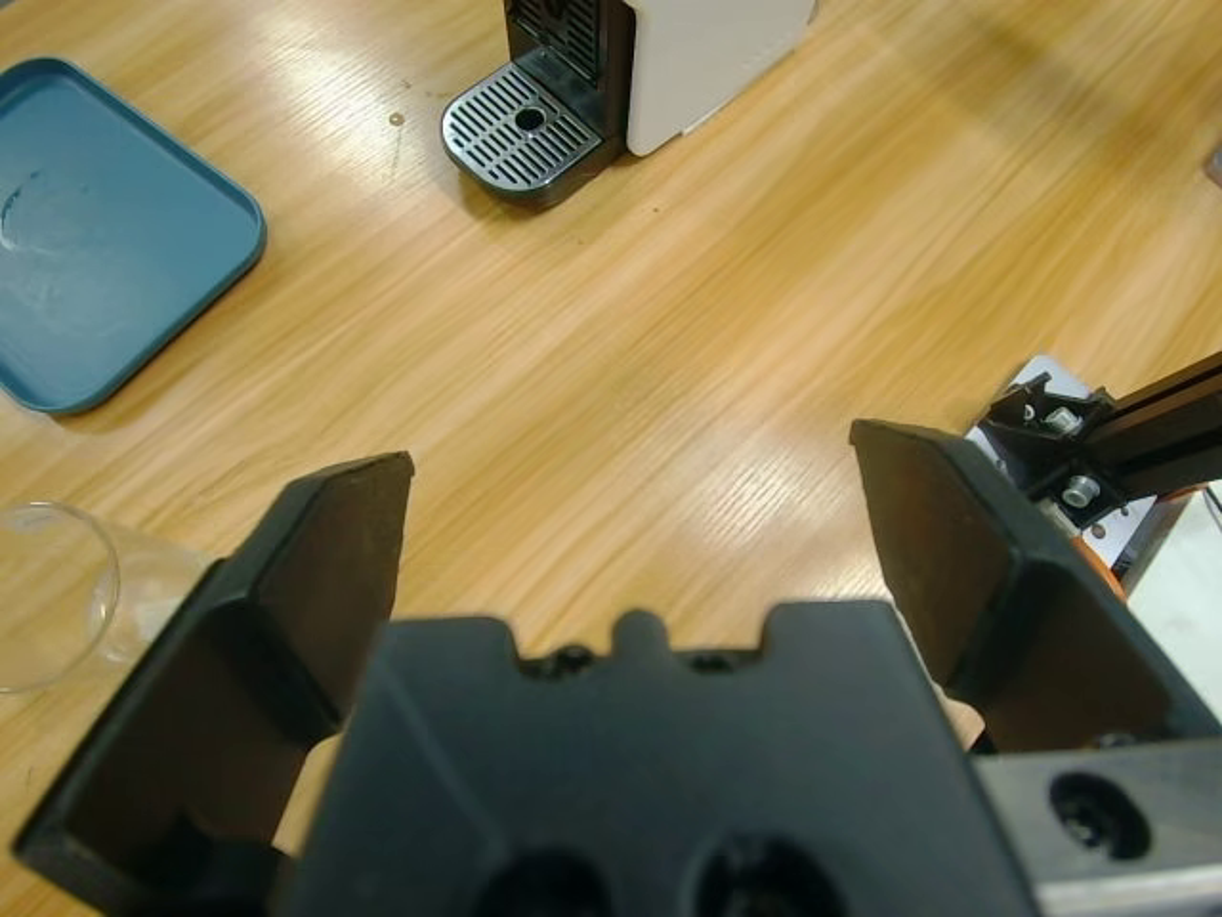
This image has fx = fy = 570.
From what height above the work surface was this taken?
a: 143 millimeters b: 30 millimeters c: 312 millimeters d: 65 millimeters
c

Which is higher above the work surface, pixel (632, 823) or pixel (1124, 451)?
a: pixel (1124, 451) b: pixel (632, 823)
b

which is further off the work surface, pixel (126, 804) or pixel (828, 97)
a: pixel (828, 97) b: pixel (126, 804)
b

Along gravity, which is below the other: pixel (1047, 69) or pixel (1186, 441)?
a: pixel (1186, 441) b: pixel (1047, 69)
b

